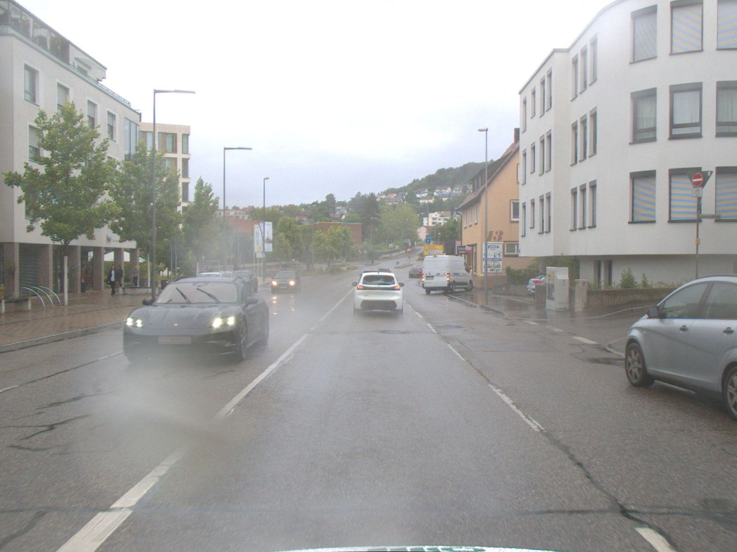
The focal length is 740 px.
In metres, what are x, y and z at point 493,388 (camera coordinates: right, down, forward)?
(1.65, 1.42, 9.77)

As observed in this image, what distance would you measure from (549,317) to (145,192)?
30076 mm

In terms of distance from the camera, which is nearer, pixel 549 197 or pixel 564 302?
pixel 564 302

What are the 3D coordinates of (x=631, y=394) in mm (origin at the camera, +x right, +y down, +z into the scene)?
(3392, 1465, 9521)

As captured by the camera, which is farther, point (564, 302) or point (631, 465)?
point (564, 302)

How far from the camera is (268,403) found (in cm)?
856

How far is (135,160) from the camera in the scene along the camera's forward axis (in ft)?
157

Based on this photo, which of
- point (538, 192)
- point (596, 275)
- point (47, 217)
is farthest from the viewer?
point (538, 192)

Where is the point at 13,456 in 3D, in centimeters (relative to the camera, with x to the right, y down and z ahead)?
(-299, 145, 635)

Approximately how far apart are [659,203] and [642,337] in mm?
17615

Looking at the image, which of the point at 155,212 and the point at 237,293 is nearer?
the point at 237,293

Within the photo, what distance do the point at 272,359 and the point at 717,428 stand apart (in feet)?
24.9

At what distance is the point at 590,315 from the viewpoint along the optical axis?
2352 cm

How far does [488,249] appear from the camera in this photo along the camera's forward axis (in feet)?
188

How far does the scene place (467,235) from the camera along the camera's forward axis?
66343 millimetres

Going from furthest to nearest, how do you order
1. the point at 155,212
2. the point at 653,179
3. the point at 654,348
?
the point at 155,212 → the point at 653,179 → the point at 654,348

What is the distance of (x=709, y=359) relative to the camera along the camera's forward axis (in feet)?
28.4

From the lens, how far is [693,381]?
883 centimetres

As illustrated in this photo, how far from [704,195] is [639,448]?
2137 centimetres

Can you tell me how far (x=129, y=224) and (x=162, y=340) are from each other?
1439 inches

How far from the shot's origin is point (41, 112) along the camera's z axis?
41735mm

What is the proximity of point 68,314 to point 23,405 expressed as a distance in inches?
834

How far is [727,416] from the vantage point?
319 inches
